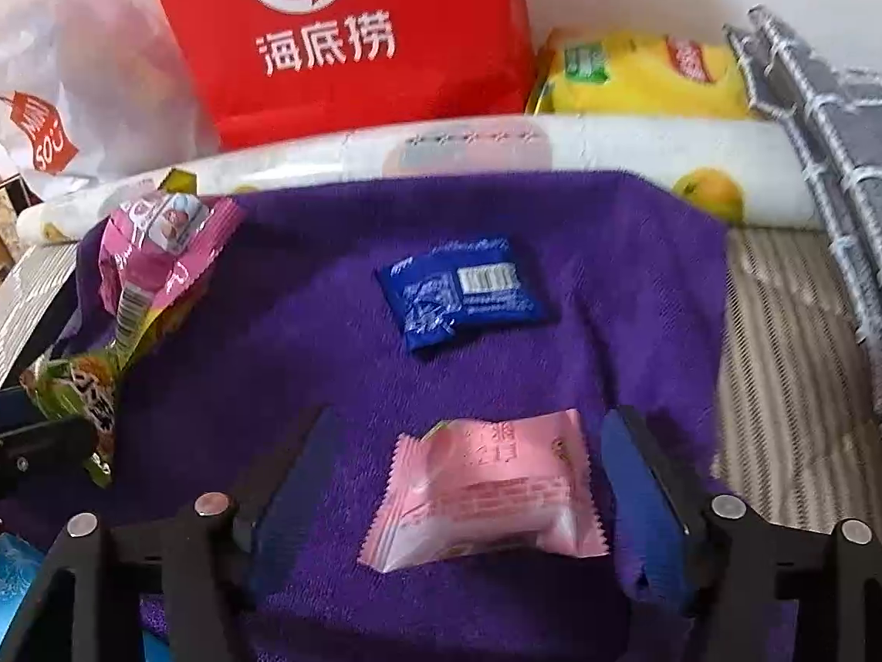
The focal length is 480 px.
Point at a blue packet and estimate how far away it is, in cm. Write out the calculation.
Location: (471, 283)
Endpoints: (390, 306), (521, 275)
Size in the image = sqrt((521 - 390)^2 + (306 - 275)^2) = 135 px
True size: about 5.6 cm
Depth = focal length * true size / size in the image = 480 * 5.6 / 135 = 19.9 cm
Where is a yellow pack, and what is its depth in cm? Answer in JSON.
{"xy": [621, 70], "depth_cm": 25.4}
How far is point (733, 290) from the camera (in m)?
0.196
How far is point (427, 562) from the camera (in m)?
0.122
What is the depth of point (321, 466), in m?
0.094
